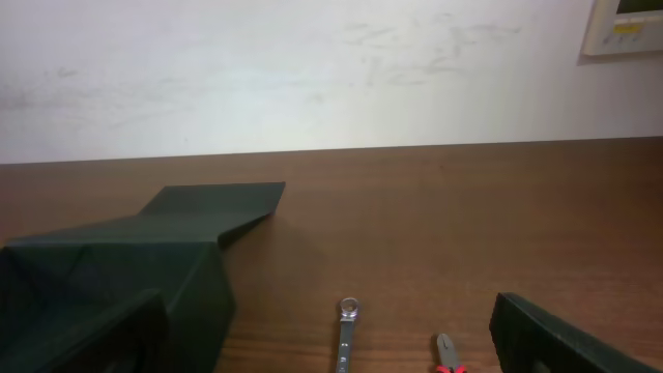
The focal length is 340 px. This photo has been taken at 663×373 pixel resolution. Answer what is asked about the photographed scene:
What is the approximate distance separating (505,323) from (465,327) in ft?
0.720

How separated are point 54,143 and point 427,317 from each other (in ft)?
2.526

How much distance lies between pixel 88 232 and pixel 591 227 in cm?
53.2

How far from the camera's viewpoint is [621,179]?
1.507 ft

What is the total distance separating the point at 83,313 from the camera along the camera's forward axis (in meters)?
0.325

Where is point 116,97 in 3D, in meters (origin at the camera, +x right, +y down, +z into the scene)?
(-0.392, -0.162, 0.616)

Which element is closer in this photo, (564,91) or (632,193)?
(632,193)

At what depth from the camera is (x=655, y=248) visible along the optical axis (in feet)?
1.123

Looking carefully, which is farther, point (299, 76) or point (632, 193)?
point (299, 76)

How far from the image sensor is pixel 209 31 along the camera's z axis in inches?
21.60

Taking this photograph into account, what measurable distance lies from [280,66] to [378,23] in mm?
174

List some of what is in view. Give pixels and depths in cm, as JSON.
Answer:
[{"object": "wrench", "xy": [347, 337], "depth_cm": 27.9}]

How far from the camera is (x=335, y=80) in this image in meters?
0.572

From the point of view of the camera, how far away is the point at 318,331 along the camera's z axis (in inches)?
11.39

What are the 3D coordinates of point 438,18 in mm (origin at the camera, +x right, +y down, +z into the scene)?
(169, -256, 512)

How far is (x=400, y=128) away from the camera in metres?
0.606

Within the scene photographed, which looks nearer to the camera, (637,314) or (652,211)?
(637,314)

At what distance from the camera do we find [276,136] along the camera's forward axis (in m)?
0.632
